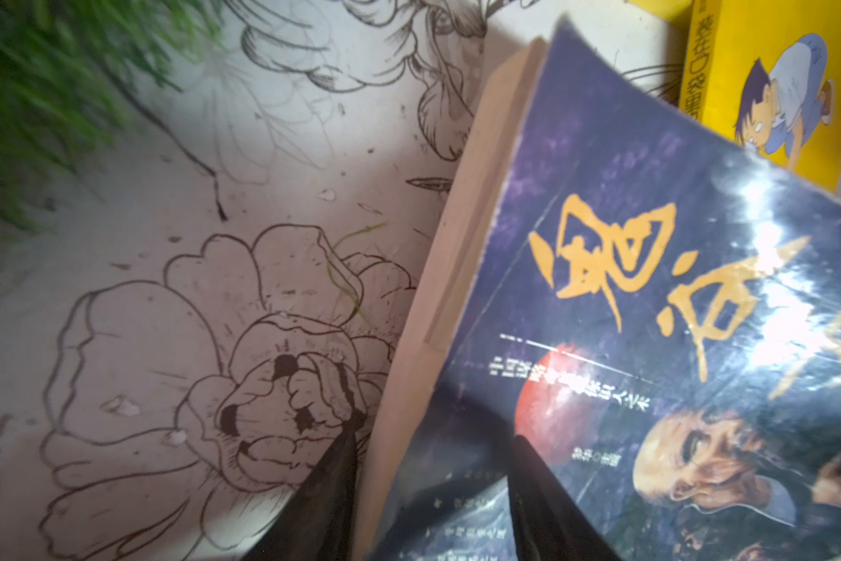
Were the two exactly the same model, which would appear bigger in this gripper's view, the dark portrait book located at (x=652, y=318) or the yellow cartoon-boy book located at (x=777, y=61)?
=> The dark portrait book
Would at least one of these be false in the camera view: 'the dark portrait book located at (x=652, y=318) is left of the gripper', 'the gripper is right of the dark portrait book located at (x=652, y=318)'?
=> Yes
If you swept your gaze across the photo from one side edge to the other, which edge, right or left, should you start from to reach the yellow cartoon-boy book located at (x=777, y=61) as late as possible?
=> Left
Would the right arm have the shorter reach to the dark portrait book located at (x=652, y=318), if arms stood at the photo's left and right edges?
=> Yes
